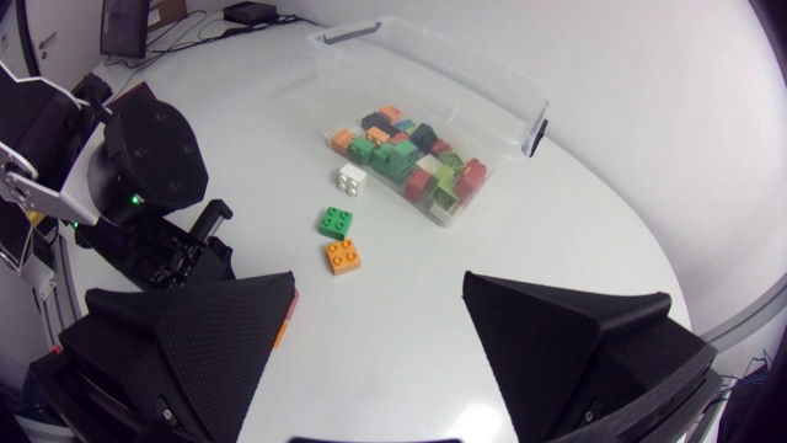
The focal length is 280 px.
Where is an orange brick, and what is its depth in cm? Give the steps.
Position in the image: (342, 254)
Endpoints: (338, 241), (348, 271)
Size in the image = √((348 - 338)² + (271 - 241)²) = 32 px
True size ≈ 3.6 cm
Distance from the camera = focal length × true size / size in the image = 280 × 3.6 / 32 = 31.5 cm
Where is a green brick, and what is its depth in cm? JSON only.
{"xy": [337, 219], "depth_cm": 33.0}
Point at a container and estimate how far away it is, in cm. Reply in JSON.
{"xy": [451, 75], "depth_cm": 37.6}
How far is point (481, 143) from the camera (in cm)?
22.4
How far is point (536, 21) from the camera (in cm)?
41.9
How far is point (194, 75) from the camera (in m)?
0.535
